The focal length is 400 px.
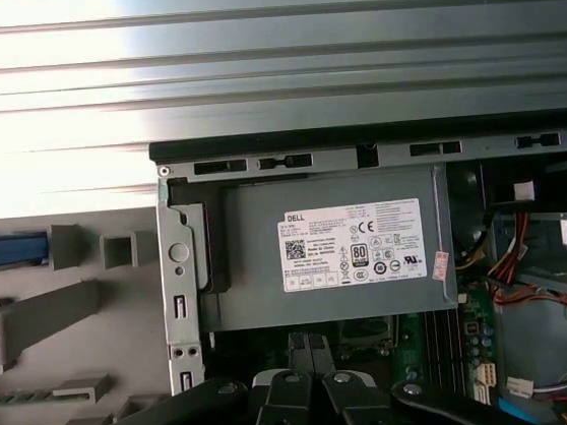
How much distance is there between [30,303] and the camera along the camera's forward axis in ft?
0.868

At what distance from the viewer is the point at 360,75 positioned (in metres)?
0.376

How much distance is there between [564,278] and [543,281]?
1.5 cm

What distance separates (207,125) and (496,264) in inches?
10.88

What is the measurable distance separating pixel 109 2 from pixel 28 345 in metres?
0.306

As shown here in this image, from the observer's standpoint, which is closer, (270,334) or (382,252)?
(382,252)

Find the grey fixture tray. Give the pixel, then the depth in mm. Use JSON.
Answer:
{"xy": [47, 314], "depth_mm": 279}

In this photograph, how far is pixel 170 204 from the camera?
20.2cm

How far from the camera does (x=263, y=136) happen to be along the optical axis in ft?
0.671

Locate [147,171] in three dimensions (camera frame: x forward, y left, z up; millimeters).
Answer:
(372, 126, 38)

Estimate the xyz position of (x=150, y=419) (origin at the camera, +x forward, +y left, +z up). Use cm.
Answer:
(9.2, 3.0, -4.7)

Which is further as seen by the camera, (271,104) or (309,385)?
(271,104)

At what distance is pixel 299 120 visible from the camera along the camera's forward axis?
14.74 inches

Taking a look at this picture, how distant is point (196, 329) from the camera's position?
0.653 feet

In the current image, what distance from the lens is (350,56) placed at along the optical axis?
0.376m

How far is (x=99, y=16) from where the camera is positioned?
37.1cm

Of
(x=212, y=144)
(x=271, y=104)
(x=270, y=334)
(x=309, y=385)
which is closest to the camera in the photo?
(x=309, y=385)

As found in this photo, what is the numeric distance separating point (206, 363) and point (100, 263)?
205mm
